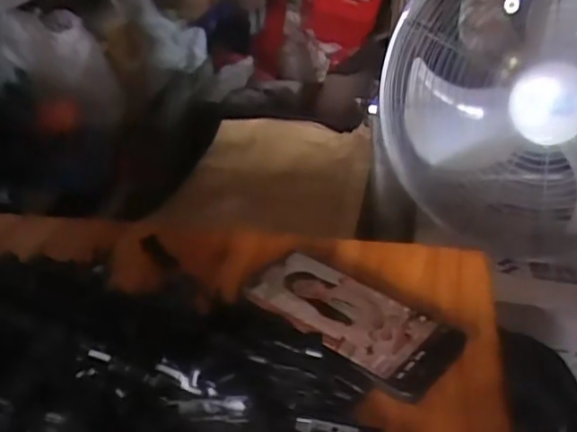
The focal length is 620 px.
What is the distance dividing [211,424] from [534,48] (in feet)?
1.994

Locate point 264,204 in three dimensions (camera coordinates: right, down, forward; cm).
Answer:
(-4.6, -2.0, 121.0)

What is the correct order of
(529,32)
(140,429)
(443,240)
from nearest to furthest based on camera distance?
(140,429) → (529,32) → (443,240)

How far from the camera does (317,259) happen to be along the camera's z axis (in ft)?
1.702

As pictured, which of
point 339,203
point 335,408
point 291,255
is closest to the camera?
point 335,408

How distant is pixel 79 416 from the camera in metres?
0.301

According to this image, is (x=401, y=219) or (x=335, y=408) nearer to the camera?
(x=335, y=408)

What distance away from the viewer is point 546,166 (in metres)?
0.821

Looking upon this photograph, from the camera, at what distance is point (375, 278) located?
0.488 m

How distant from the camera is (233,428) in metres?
0.334

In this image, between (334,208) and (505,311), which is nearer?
(505,311)

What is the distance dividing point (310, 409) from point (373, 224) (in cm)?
65.3

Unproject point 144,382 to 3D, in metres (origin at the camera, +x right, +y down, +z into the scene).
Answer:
(-0.078, 0.091, 0.333)

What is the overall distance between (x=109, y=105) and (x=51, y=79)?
0.417ft

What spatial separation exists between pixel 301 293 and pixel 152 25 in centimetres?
177.7

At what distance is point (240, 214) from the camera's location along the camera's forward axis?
1.192m

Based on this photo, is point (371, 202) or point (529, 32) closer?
point (529, 32)

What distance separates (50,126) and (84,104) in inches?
3.28

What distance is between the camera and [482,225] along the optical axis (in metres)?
0.899

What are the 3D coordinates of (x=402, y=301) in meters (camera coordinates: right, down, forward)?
(0.087, 0.065, 0.463)

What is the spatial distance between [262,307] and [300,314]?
0.030 metres

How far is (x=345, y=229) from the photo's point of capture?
41.87 inches

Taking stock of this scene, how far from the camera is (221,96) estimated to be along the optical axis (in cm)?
237.2
